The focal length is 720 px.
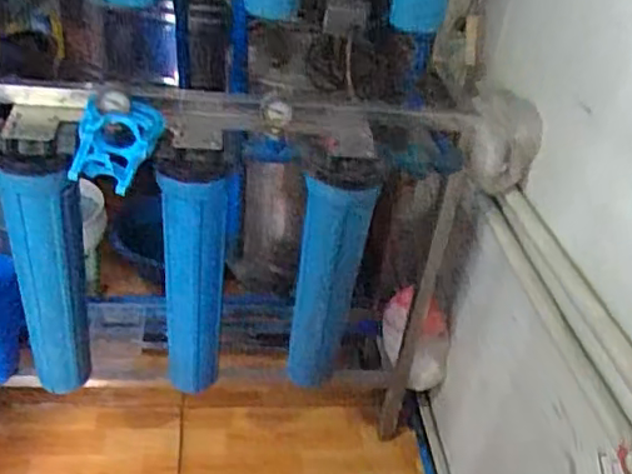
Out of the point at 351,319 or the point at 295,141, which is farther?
the point at 351,319

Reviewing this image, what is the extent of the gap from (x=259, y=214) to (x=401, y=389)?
0.59 meters

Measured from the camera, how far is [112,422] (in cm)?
180.7

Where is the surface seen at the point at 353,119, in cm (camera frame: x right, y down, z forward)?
(6.6, -20.6, 126.4)

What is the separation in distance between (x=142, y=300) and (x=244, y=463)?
51.4 cm

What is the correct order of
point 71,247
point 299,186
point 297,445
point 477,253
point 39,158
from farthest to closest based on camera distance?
point 297,445 → point 299,186 → point 477,253 → point 71,247 → point 39,158

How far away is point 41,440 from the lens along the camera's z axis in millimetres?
1739

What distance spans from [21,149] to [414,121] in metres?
0.68

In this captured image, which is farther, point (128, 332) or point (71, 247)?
point (128, 332)

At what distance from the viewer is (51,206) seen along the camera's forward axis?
118.3 cm

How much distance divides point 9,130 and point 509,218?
35.82 inches

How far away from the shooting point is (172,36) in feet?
7.03

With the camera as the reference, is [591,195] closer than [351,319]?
Yes

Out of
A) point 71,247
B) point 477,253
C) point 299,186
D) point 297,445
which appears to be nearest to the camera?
point 71,247

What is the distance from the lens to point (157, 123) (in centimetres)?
119.1

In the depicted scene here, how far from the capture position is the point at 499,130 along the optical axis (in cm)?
136.0

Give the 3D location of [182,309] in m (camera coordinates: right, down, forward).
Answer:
(-0.276, 0.150, 1.475)

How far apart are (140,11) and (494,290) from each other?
132.2cm

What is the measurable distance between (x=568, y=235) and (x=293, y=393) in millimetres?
986

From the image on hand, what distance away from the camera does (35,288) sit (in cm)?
134.9

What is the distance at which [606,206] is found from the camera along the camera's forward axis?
46.06 inches

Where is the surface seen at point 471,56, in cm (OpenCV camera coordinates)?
(34.4, -39.9, 159.8)

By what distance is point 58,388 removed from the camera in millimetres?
1455
